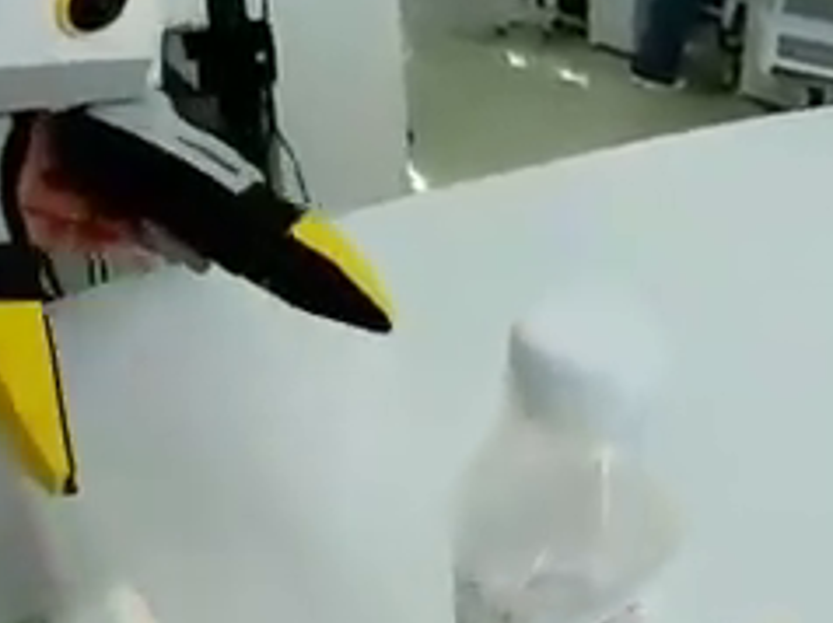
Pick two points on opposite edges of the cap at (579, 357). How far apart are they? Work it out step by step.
Actual span: about 3.1 cm
Opposite edges: (514, 339), (659, 379)
Span in pixels = sqrt((659 - 514)^2 + (379 - 339)^2) = 150 px
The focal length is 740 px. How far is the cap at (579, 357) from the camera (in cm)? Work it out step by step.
Distance from the camera = focal length * actual span / span in pixels = 740 * 3.1 / 150 = 15.3 cm
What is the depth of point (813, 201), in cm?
62.0
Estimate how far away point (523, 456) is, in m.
0.165
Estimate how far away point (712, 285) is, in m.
0.498
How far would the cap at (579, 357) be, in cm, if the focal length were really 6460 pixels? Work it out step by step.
Distance from the camera = focal length * actual span / span in pixels = 6460 * 3.1 / 150 = 133.5 cm
